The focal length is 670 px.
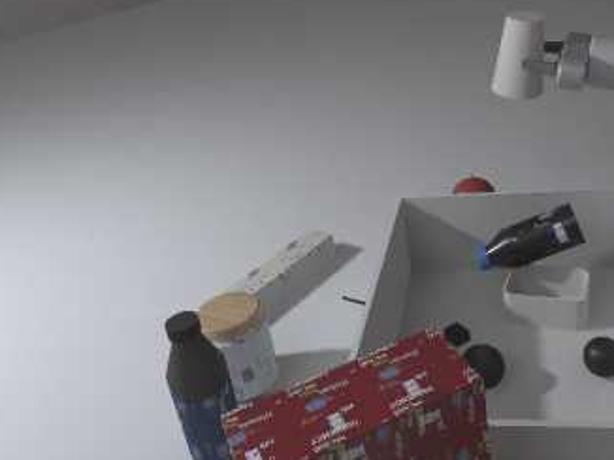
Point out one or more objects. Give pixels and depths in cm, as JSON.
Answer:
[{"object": "jar", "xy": [242, 342], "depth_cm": 74.5}]

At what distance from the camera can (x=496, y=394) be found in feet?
2.316

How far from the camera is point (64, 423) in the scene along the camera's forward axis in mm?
818

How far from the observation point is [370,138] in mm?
1421

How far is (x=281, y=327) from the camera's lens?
0.893 metres

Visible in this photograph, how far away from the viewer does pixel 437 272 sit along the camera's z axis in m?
0.925

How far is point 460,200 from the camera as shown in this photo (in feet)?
2.833

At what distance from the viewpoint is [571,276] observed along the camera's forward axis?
80.1 cm
